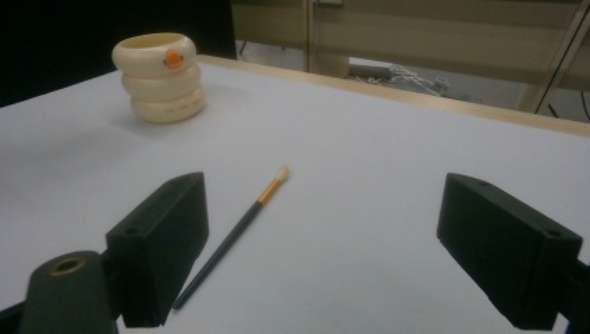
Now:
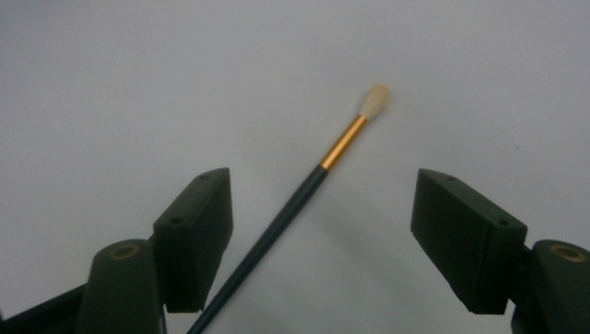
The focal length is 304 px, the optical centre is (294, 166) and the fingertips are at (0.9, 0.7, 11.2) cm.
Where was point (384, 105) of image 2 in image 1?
[287, 175]
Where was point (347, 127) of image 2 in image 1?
[270, 183]
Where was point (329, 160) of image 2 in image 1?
[262, 198]
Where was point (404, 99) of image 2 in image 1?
[299, 172]
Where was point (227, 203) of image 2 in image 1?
[201, 208]
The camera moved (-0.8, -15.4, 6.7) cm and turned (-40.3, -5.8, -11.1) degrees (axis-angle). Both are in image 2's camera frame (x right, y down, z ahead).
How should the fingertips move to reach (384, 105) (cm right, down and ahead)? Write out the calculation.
Same point in image 1: (287, 175)
Lens distortion: small
Corrected for the turn = (287, 175) rotated by (40.3, 5.8, 11.1) degrees = (345, -74)
Parallax in y = -74 - 105 = -179 px
Pixels from centre = -74 - 166 = -240 px
Depth = (focal length * move down - pixels from centre * move ahead) / parallax = (304 * (-15.4) - (-240) * 6.7) / (-179) = (-4681.6 - (-1608)) / (-179) = -3073.6 / (-179) = 17.2 cm
Right of the camera = (x - centre x) * depth / focal length = (384 - 294) * 17.2 / 304 = 5.1 cm
Down from the camera = (y - centre y) * depth / focal length = (105 - 166) * 17.2 / 304 = -3.5 cm
From the fingertips = (right, down, depth) - fingertips = (5.1, -3.5, 17.2) - (0.9, 0.7, 11.2) = (4.2, -4.2, 6.0) cm
Between the fingers? no
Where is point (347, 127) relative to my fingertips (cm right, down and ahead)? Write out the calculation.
Same point in image 1: (270, 183)
Lens distortion: small
Corrected for the turn = (270, 183) rotated by (40.3, 5.8, 11.1) degrees = (322, -65)
Parallax in y = -65 - 127 = -192 px
Pixels from centre = -65 - 166 = -231 px
Depth = (focal length * move down - pixels from centre * move ahead) / parallax = (304 * (-15.4) - (-231) * 6.7) / (-192) = (-4681.6 - (-1547.7)) / (-192) = -3133.9 / (-192) = 16.3 cm
Right of the camera = (x - centre x) * depth / focal length = (347 - 294) * 16.3 / 304 = 2.8 cm
Down from the camera = (y - centre y) * depth / focal length = (127 - 166) * 16.3 / 304 = -2.1 cm
From the fingertips = (right, down, depth) - fingertips = (2.8, -2.1, 16.3) - (0.9, 0.7, 11.2) = (1.9, -2.8, 5.1) cm
Between the fingers? no
